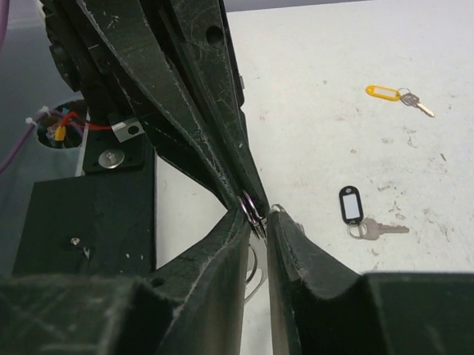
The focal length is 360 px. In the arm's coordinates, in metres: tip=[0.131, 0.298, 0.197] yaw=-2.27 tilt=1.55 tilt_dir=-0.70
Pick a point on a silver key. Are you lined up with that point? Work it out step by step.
Silver key: at (409, 98)
Spot straight below the gripper: (260, 342)
Offset right in the image ~ 0.211 m
Offset up in the image ~ 0.317 m
Image right, in the arm's axes = (cos(yaw), sin(yaw)) = (cos(-2.27), sin(-2.27)) = (-0.644, -0.765)
Image up, in the arm's axes = (-sin(yaw), cos(yaw)) = (0.765, -0.644)
Move = offset right * image right + offset up * image up = 0.211 * (-0.644, -0.765) + 0.317 * (0.765, -0.644) = (0.107, -0.366) m
Target = tip + move = (0.131, 0.298) + (0.107, -0.366) = (0.238, -0.068) m
Length of the move = sqrt(0.107**2 + (-0.366)**2) = 0.381 m
Lined up (within 0.02 m)? 0.381 >= 0.02, so no
